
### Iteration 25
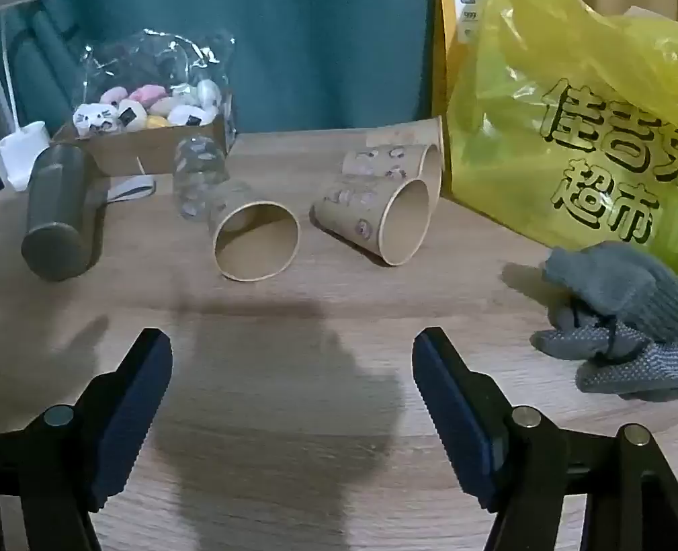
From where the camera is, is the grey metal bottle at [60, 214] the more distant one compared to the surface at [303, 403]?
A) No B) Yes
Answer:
B

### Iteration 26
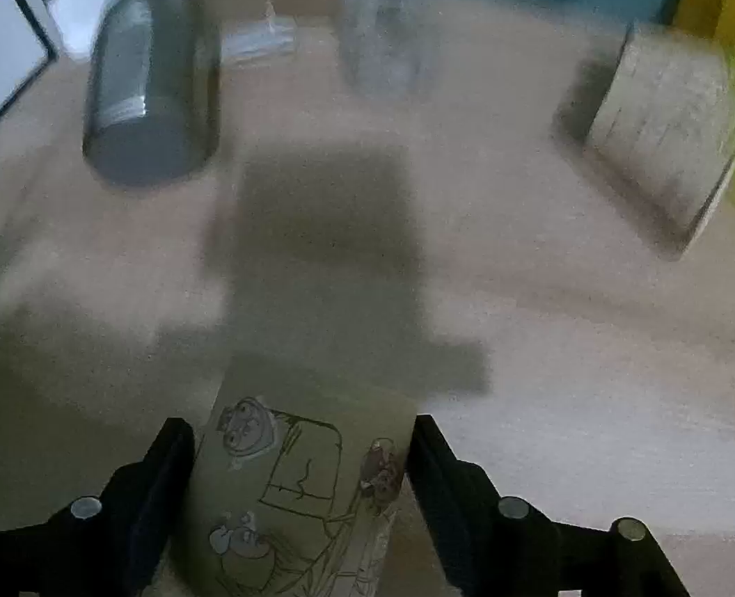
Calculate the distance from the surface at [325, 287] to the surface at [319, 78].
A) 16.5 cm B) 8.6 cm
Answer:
A
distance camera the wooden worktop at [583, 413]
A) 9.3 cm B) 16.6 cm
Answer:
B
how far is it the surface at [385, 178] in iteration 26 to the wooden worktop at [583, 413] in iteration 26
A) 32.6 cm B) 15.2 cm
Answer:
B
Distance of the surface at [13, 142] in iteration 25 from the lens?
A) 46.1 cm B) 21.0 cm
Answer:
A
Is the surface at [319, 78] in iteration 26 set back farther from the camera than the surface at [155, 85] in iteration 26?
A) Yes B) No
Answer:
A
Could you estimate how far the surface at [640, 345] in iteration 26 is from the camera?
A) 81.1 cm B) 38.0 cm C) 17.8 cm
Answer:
C
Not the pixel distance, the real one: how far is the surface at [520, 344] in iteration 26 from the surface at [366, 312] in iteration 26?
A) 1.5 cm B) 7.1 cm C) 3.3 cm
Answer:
B
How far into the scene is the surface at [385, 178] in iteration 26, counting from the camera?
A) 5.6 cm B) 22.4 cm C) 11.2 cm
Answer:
B
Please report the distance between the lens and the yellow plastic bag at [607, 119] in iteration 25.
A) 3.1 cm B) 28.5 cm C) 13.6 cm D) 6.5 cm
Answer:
B
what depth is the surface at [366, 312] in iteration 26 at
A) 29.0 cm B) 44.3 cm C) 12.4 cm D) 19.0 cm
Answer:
D
